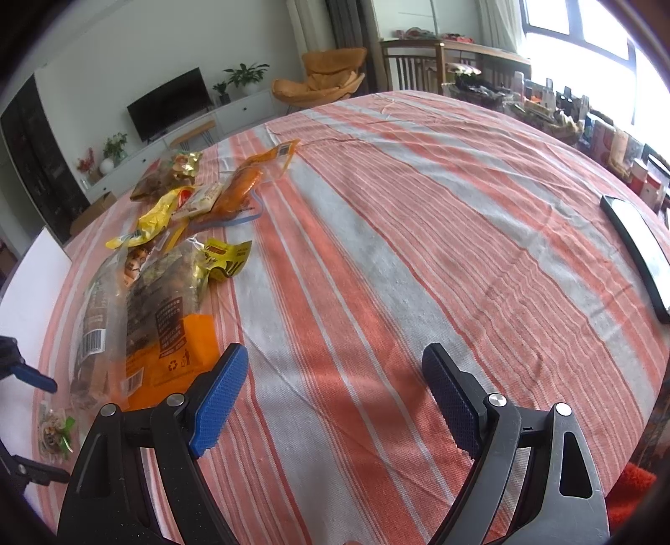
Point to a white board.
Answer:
[29,285]

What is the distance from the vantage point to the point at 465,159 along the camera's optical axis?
0.816 ft

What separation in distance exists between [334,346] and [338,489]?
0.077 meters

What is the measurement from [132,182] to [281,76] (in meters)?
2.041

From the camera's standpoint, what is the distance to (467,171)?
230 mm

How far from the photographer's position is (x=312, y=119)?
0.433 metres

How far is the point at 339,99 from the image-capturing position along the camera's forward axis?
151.9 centimetres

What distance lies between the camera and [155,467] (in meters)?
0.097

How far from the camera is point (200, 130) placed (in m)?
1.992

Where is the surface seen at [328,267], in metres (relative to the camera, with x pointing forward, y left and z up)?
(0.176, 0.003, 0.007)

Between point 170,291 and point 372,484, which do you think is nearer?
point 372,484

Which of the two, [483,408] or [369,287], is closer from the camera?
[483,408]

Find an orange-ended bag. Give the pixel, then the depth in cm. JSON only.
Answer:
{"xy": [167, 318], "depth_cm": 12.6}

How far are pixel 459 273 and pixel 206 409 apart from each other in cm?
15.6

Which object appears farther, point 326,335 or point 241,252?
point 241,252

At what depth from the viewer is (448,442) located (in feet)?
0.304

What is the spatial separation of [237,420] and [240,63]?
3119 millimetres

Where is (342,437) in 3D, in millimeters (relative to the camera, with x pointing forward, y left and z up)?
(105, -5, -75)

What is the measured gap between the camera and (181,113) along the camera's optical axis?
80.41 inches
